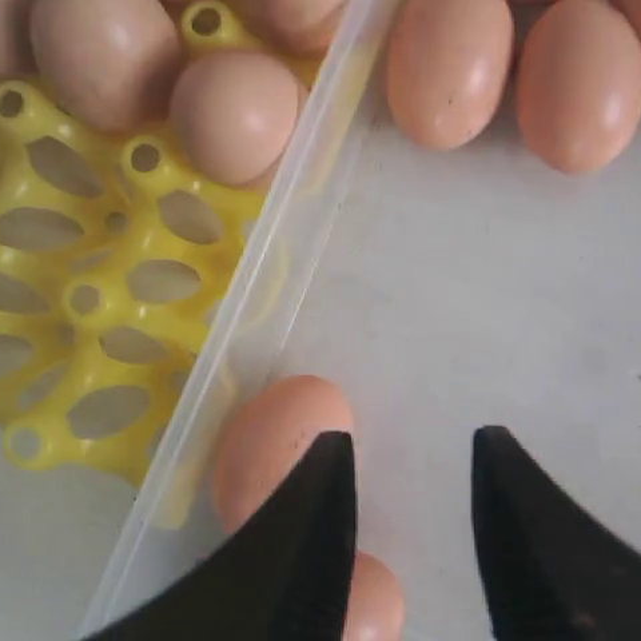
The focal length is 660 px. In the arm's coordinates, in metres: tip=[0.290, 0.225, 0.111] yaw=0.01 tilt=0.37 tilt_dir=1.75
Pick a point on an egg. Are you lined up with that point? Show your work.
Egg: pixel (582, 67)
Spot straight below the gripper: (422, 390)
Offset right in the picture ≈ 0.049 m
Offset up in the picture ≈ 0.108 m
Picture right, in the arm's axes = (cos(yaw), sin(yaw)) = (cos(0.01), sin(0.01)) = (1.000, 0.010)
Picture up, in the arm's axes = (-sin(yaw), cos(yaw)) = (-0.010, 1.000)
Move = offset right × picture right + offset up × picture up = 0.049 × (1.000, 0.010) + 0.108 × (-0.010, 1.000) = (0.048, 0.108) m
New position = tip + move = (0.290, 0.225) + (0.048, 0.108) = (0.338, 0.333) m
Length of the move = √(0.048² + 0.108²) = 0.118 m
Lined up (within 0.02 m)? 0.118 ≥ 0.02, so no
